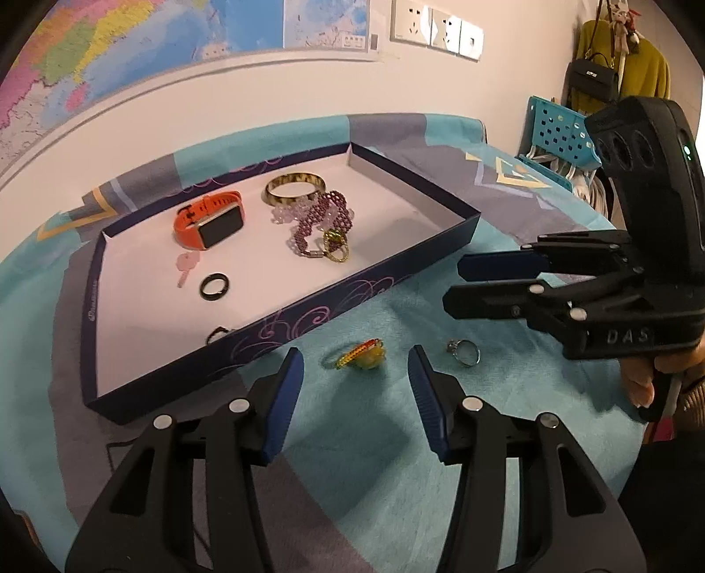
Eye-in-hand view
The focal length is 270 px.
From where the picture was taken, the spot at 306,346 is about 14.7 centimeters away.
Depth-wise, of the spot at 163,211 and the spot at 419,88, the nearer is the spot at 163,211.
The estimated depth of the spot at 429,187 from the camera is 23.3 centimeters.
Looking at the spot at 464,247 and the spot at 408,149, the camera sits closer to the spot at 464,247.
